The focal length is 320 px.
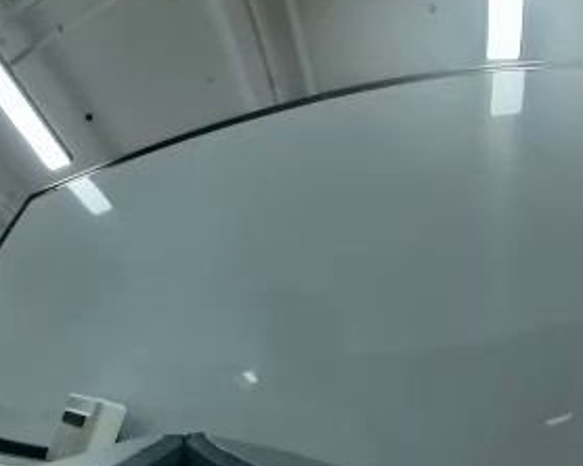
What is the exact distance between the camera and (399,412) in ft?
0.588

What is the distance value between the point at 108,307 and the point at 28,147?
8.717ft

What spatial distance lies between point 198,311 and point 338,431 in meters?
0.149

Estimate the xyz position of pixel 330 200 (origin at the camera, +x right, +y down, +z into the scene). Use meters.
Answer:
(0.039, -0.033, 0.328)

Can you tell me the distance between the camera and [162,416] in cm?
19.3

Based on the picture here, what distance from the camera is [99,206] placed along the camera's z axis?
43.6cm

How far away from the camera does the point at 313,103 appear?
495mm

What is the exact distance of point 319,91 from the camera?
2.410 metres

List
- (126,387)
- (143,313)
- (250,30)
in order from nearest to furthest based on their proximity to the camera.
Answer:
(126,387), (143,313), (250,30)

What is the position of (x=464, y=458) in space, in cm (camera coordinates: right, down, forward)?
(10.7, 12.1, 15.4)

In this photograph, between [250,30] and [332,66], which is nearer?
[250,30]

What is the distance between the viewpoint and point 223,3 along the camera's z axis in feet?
5.542

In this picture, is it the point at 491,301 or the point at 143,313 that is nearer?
the point at 491,301

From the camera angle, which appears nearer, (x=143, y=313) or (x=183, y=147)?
(x=143, y=313)

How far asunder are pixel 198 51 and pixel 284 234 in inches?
85.29

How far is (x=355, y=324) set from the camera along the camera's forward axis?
0.228 meters

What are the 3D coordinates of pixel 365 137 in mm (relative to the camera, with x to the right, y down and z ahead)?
(92, -116, 396)

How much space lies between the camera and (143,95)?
6.865ft

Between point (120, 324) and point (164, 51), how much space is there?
2234mm

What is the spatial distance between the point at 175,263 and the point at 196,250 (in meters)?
0.026

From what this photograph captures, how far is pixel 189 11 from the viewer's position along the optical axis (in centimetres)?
178.1

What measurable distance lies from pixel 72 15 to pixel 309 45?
5.142 ft

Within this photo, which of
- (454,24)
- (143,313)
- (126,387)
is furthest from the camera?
(454,24)
